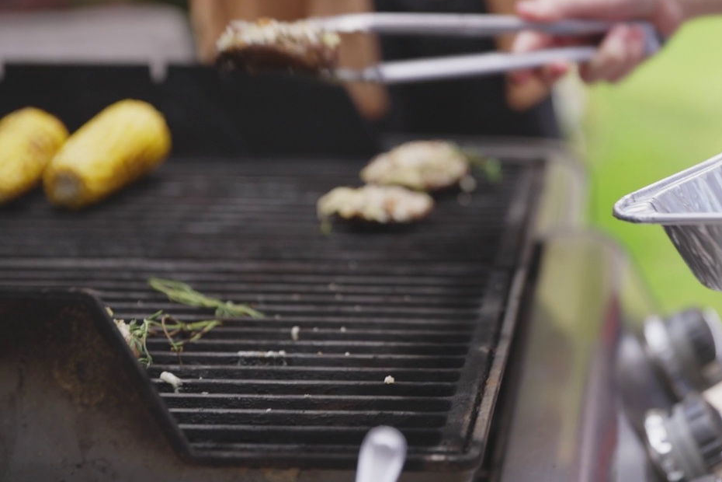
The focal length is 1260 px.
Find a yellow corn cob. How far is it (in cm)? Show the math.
Position in the image: (107, 155)
Endpoints: (48, 195), (161, 116)
Size in the image = √((161 - 48)² + (195 - 116)²) = 138 px
Real size ≈ 10.5 cm
Depth = focal length · real size / size in the image = 1260 · 10.5 / 138 = 95.9 cm
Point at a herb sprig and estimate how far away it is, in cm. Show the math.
Position in the image: (176, 326)
Endpoints: (123, 333), (259, 312)
Size in the image = √((259 - 123)² + (333 - 312)²) = 138 px
Real size ≈ 8.3 cm
Depth = focal length · real size / size in the image = 1260 · 8.3 / 138 = 75.8 cm
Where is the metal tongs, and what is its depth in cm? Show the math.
Position in the image: (463, 31)
Endpoints: (242, 61), (660, 40)
Size in the image = √((660 - 242)² + (61 - 40)²) = 419 px
Real size ≈ 27.5 cm
Depth = focal length · real size / size in the image = 1260 · 27.5 / 419 = 82.7 cm
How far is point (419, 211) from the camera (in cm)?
92.8
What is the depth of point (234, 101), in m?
1.044
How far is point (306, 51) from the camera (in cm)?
79.3
